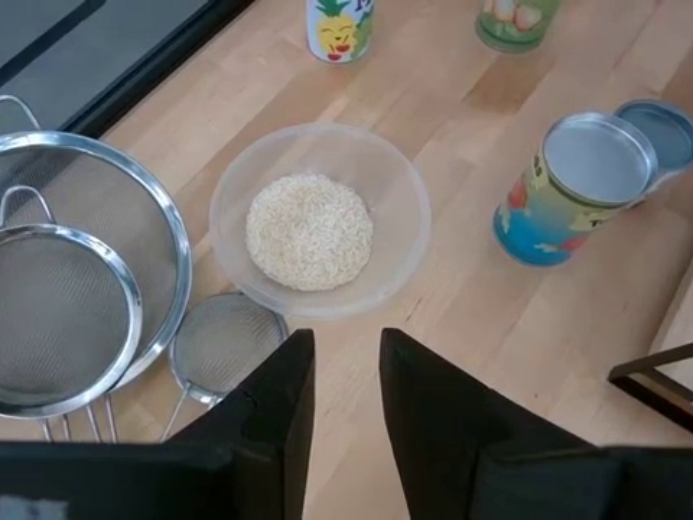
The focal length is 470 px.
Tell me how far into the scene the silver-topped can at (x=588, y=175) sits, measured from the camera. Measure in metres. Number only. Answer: 0.286
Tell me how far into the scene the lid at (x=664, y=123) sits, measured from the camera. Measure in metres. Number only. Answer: 0.349
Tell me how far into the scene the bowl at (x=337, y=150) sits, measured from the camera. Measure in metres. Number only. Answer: 0.373
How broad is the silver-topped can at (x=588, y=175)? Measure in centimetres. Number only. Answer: 6.1
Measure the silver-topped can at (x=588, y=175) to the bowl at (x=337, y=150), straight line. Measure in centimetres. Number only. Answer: 17.6
